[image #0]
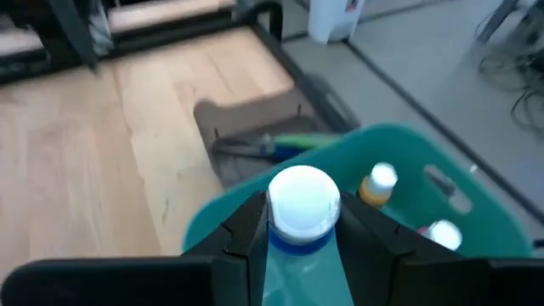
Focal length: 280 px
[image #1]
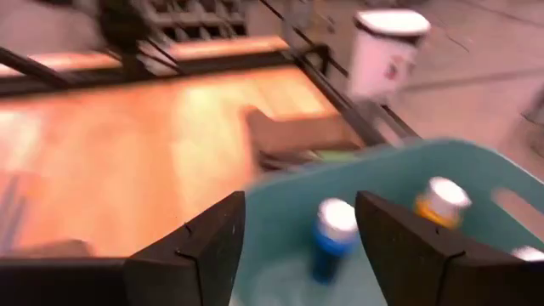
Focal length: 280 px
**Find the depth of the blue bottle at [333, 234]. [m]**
0.224 metres.

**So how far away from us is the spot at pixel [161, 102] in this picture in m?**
0.519 metres.

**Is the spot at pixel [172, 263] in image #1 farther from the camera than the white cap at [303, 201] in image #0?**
Nope.

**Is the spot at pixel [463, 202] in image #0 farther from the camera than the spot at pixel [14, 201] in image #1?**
Nope.

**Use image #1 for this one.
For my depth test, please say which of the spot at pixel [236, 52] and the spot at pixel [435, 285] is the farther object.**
The spot at pixel [236, 52].

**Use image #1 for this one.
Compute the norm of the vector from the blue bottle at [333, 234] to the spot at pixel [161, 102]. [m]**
0.427 metres.

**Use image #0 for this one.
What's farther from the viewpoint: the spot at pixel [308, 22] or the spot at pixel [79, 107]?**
The spot at pixel [308, 22].

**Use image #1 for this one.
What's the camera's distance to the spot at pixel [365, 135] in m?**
0.426 metres.

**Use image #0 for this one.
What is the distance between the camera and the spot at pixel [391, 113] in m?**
1.660 metres.

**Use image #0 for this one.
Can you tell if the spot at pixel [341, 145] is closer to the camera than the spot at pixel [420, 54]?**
Yep.

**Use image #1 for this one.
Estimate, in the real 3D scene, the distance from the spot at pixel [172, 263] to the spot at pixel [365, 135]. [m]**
0.412 metres.

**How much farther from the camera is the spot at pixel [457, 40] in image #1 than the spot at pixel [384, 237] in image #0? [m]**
3.199 metres.

